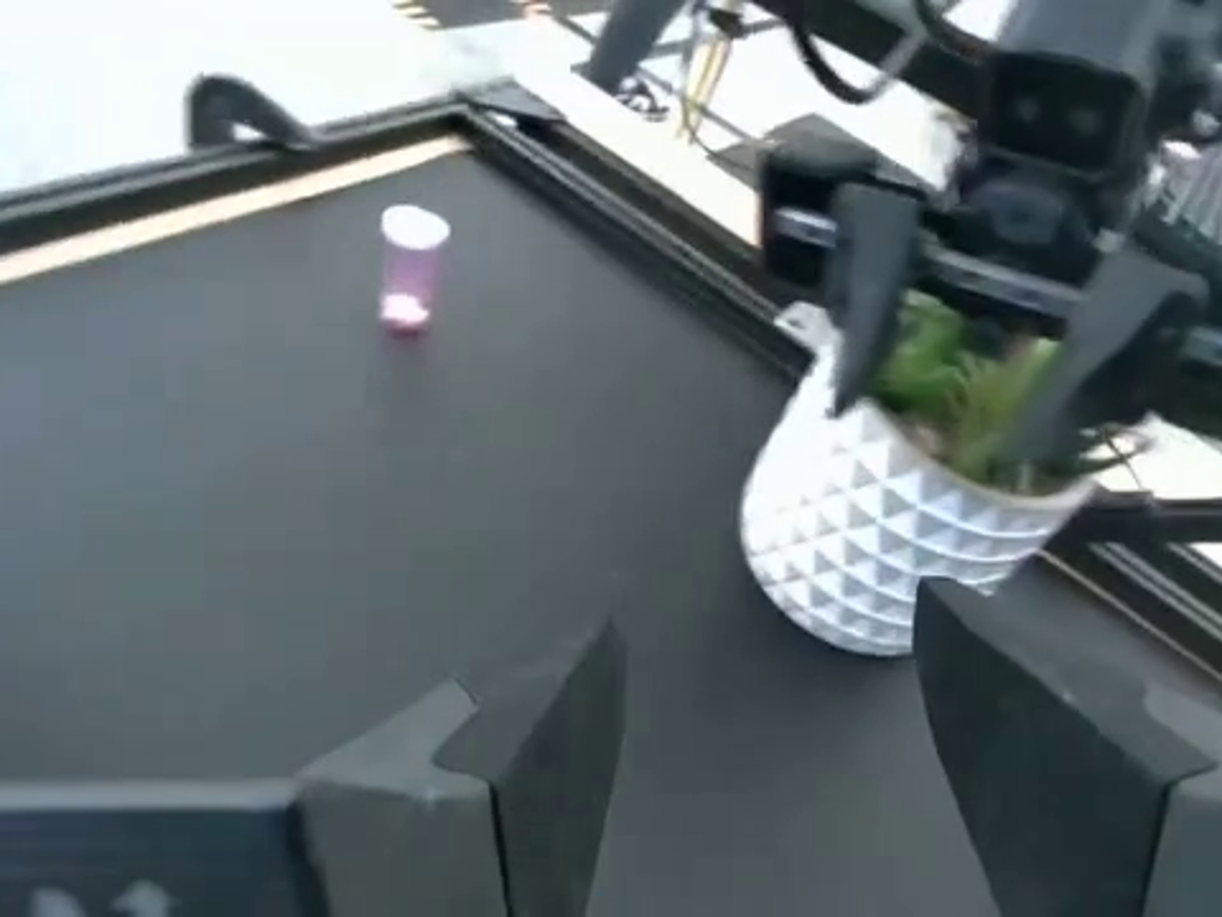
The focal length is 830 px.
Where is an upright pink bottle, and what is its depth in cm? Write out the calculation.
Pixel: (411, 263)
Edges: (414, 205), (414, 332)
Span in pixels = 332 - 205 = 127 px
Real span ≈ 6.7 cm
Depth = focal length × real span / span in pixels = 830 × 6.7 / 127 = 43.8 cm
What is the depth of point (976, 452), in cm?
32.2
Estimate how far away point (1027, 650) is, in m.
0.081
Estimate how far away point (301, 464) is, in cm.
36.6
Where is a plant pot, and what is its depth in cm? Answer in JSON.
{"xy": [892, 531], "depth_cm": 34.2}
